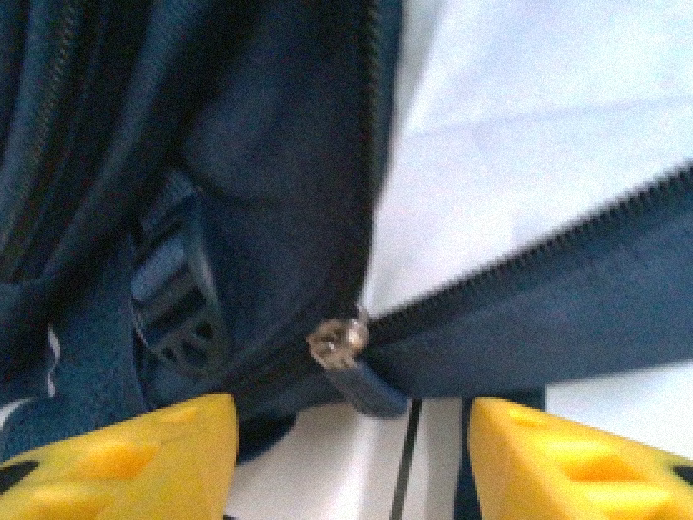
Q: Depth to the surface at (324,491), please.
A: Around 16.2 centimeters.
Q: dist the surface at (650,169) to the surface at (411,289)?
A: Around 10.2 centimeters.
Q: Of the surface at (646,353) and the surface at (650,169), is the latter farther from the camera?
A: Yes.
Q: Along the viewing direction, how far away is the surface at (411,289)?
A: Around 18.2 centimeters.
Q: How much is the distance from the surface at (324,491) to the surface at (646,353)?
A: Around 11.9 centimeters.
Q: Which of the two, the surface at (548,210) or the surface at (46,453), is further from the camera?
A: The surface at (548,210).
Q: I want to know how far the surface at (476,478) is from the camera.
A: Around 8.9 centimeters.
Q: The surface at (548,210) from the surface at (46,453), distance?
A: Around 17.5 centimeters.
